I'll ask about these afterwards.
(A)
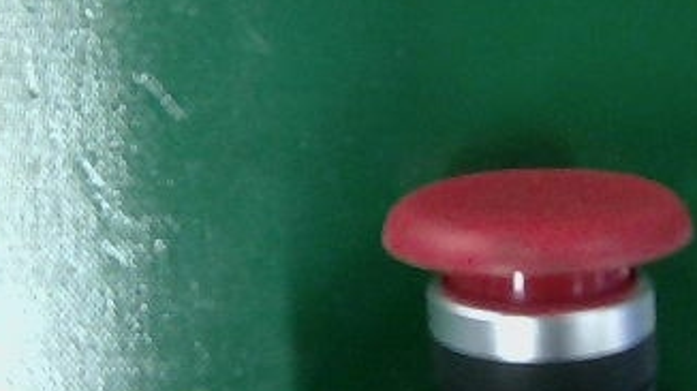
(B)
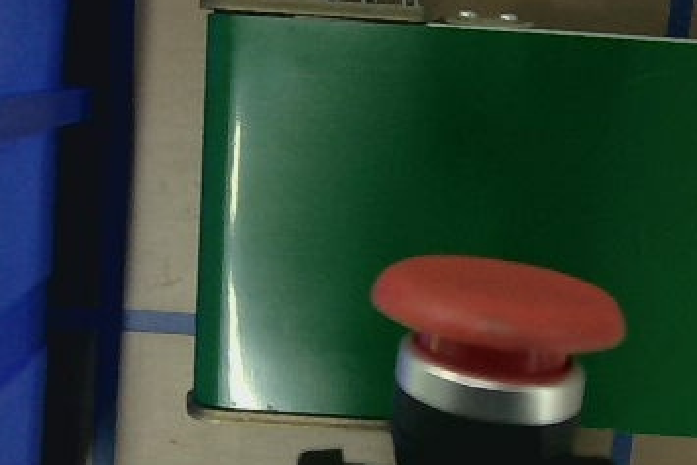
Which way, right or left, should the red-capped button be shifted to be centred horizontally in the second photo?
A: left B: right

A: left

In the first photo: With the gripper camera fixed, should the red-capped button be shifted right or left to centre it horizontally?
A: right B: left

B: left

